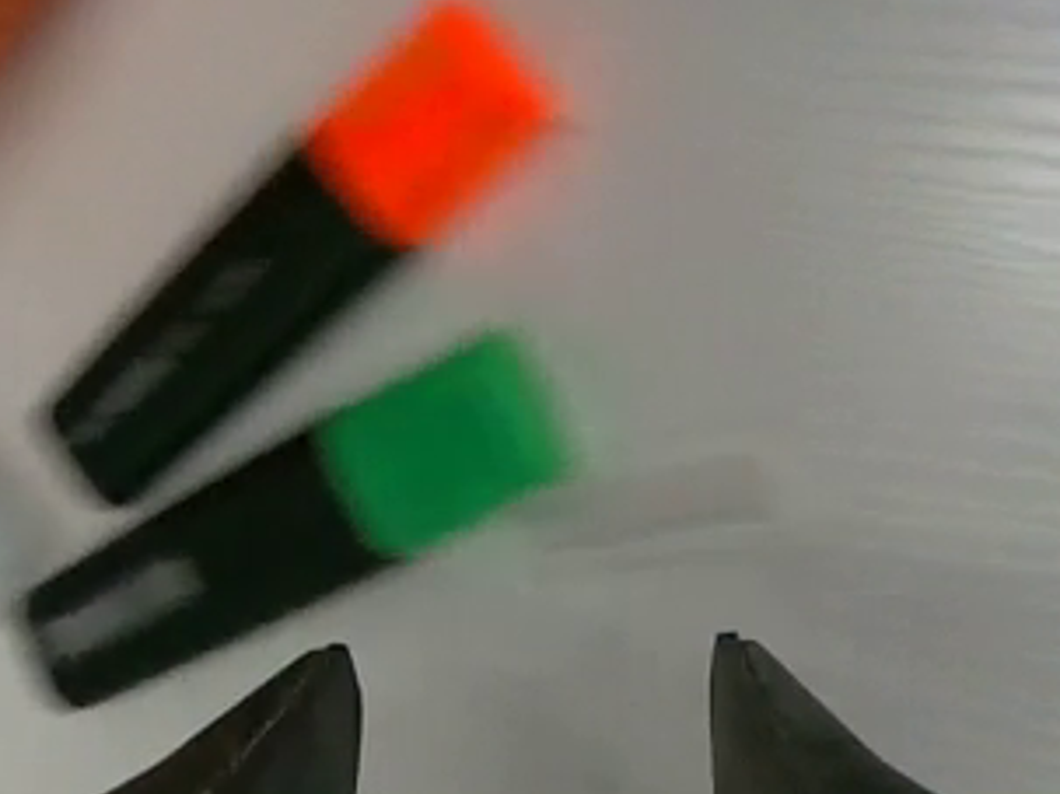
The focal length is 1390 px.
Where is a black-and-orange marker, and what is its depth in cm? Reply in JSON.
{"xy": [446, 113], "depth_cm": 20.8}
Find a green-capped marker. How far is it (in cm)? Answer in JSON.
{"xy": [439, 449], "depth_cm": 21.1}
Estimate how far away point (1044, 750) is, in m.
0.20
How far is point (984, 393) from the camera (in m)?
0.20
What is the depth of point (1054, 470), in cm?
19.8
